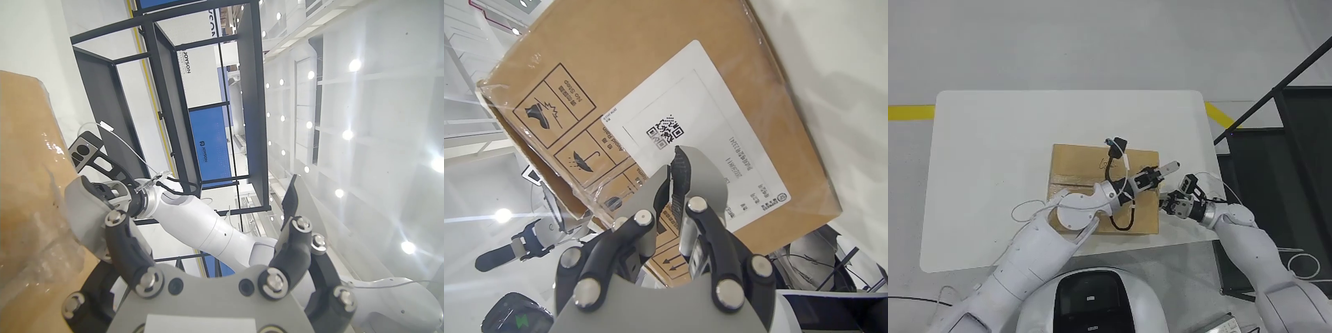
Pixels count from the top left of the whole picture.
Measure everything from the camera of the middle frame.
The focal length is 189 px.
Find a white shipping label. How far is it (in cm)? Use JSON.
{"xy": [704, 120], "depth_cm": 12.6}
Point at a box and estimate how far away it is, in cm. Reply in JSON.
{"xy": [642, 59], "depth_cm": 11.4}
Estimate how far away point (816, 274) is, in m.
0.707
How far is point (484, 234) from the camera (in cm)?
309.5
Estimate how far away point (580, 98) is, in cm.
12.3
